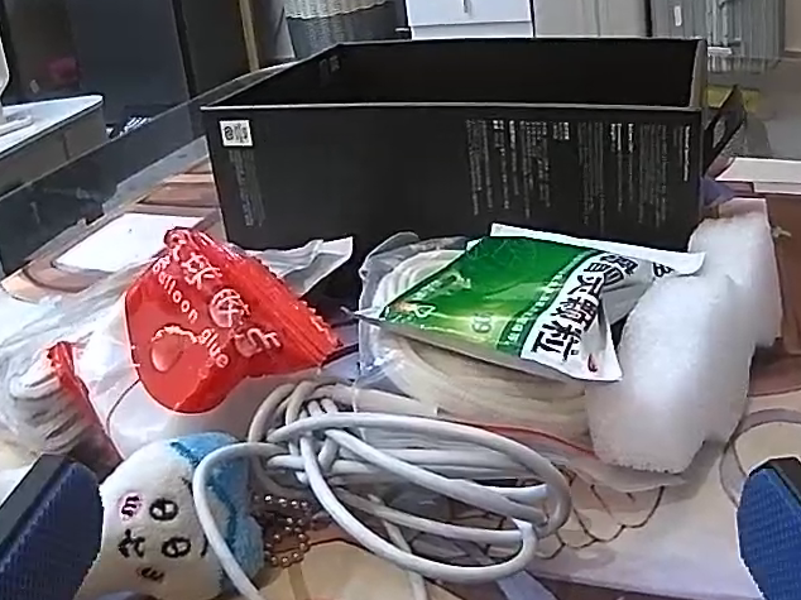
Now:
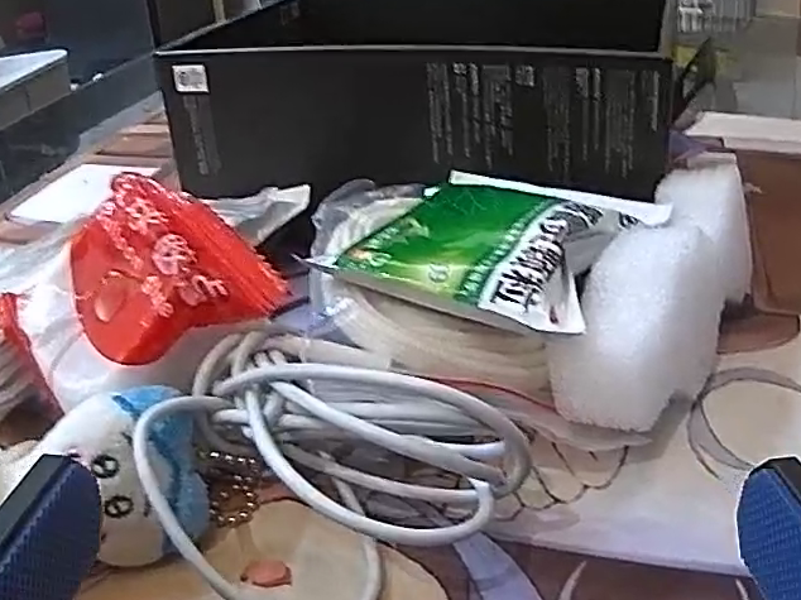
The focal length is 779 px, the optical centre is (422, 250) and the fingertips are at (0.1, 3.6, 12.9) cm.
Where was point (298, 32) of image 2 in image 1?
[339, 87]
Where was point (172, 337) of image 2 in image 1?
[228, 387]
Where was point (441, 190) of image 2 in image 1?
[482, 242]
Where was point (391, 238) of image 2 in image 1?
[435, 291]
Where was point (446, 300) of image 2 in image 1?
[489, 350]
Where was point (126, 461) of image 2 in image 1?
[186, 505]
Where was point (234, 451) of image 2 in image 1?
[287, 495]
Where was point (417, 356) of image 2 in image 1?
[462, 404]
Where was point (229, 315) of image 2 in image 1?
[282, 365]
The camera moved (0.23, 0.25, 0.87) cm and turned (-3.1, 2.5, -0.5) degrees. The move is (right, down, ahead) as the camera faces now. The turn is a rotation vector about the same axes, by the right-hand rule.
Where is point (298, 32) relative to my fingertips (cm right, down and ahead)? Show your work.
In image 1: (339, 87)
Lens distortion: small
Without the rotation = (339, 87) rotated by (3.1, -2.5, 0.5) degrees = (305, 41)
Shift in y = 41 - 32 = 9 px, too small to triangulate
Depth: about 35.0 cm
Right of the camera: about -5.8 cm
Down from the camera: about -10.2 cm
From the fingertips = (right, down, depth) - fingertips = (-5.8, -10.2, 35.0) - (0.1, 3.6, 12.9) = (-5.9, -13.8, 22.1) cm
Between the fingers? no
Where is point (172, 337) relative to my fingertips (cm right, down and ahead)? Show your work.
In image 1: (228, 387)
Lens distortion: too large to triangulate
Depth: about 16.1 cm
Right of the camera: about -5.4 cm
Down from the camera: about 1.9 cm
From the fingertips = (right, down, depth) - fingertips = (-5.4, 1.9, 16.1) - (0.1, 3.6, 12.9) = (-5.5, -1.7, 3.2) cm
Between the fingers? no
